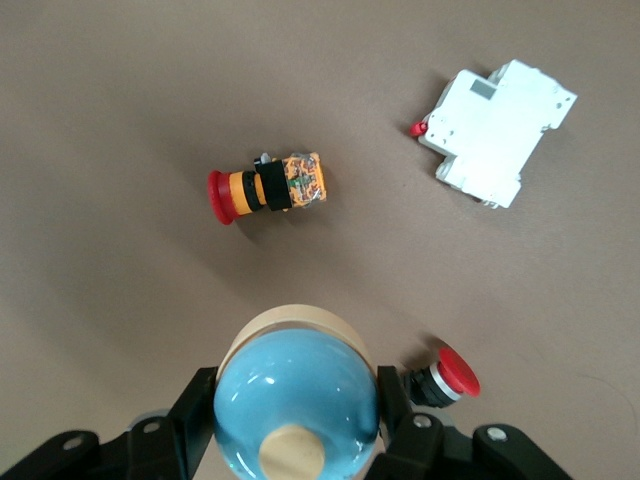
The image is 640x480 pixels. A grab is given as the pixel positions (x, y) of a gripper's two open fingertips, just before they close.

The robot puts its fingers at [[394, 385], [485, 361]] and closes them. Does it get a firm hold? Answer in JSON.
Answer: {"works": true}

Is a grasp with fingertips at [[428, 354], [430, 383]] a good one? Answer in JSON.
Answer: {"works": false, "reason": "too_narrow"}

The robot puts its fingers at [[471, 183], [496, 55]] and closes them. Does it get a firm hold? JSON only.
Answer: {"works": false, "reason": "finger_hits_object"}

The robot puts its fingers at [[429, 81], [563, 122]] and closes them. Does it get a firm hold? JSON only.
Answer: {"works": true}

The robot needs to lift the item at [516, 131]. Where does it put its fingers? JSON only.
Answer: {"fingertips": [[414, 104], [546, 142]]}

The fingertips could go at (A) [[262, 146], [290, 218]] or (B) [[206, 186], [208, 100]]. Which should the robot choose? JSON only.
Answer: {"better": "A", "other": "slips"}

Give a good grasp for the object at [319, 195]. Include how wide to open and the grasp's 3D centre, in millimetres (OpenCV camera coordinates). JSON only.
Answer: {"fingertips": [[262, 139], [283, 224]], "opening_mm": 61, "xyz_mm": [-35, -41, 275]}

